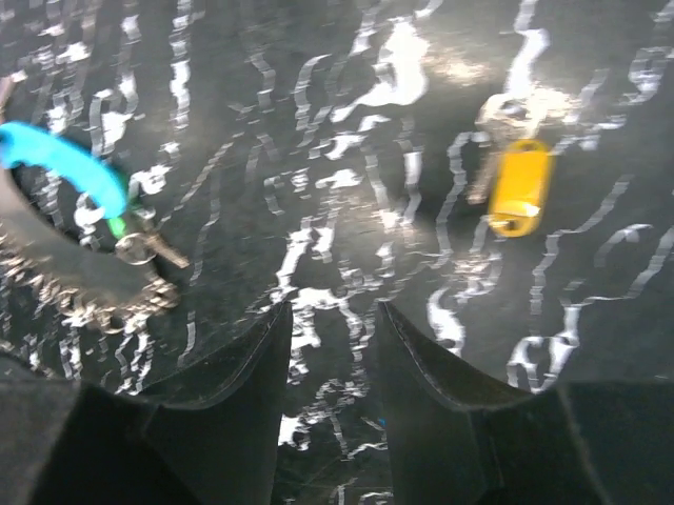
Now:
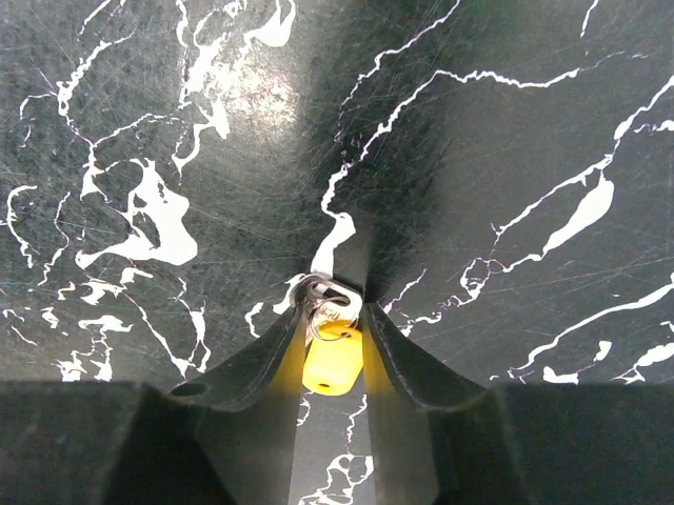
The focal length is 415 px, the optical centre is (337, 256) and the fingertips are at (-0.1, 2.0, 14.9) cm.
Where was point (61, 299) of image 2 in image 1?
[310, 158]
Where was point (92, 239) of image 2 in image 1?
[348, 93]
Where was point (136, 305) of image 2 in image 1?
[366, 154]
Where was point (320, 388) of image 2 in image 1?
[508, 230]
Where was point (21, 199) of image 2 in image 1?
[313, 67]
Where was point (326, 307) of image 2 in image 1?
[510, 125]
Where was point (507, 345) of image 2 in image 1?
out of view
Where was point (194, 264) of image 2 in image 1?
[417, 102]
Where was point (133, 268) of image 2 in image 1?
[372, 116]
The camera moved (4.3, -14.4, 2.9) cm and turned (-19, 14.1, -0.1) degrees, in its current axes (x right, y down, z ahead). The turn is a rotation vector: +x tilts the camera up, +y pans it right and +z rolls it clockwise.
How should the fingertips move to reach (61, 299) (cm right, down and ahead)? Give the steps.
Match in image 1: (310, 158)
Lens distortion: small
With the camera's turn undone = (310, 158) rotated by (19, -14.1, 0.1) degrees = (190, -18)
Disparity in y = -18 − 299 = -317 px
Pixels from centre = -18 − 256 = -274 px
Depth = (focal length × move down − pixels from centre × move ahead) ÷ disparity = (415 × (-14.4) − (-274) × 2.9) ÷ (-317) = (-5976 − (-794.6)) ÷ (-317) = -5181.4 ÷ (-317) = 16.3 cm
Right of the camera ≈ -11.0 cm
Down from the camera ≈ 1.7 cm
From the fingertips = (right, down, depth) − fingertips = (-11.0, 1.7, 16.3) − (-0.1, 2.0, 14.9) = (-10.9, -0.3, 1.4) cm
Between the fingers? no
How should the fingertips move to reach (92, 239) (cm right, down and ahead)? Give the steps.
Match in image 1: (348, 93)
Lens distortion: small
With the camera's turn undone = (348, 93) rotated by (19, -14.1, 0.1) degrees = (234, -106)
Disparity in y = -106 − 239 = -345 px
Pixels from centre = -106 − 256 = -362 px
Depth = (focal length × move down − pixels from centre × move ahead) ÷ disparity = (415 × (-14.4) − (-362) × 2.9) ÷ (-345) = (-5976 − (-1049.8)) ÷ (-345) = -4926.2 ÷ (-345) = 14.3 cm
Right of the camera ≈ -8.6 cm
Down from the camera ≈ -0.6 cm
From the fingertips = (right, down, depth) − fingertips = (-8.6, -0.6, 14.3) − (-0.1, 2.0, 14.9) = (-8.5, -2.6, -0.6) cm
Between the fingers? no
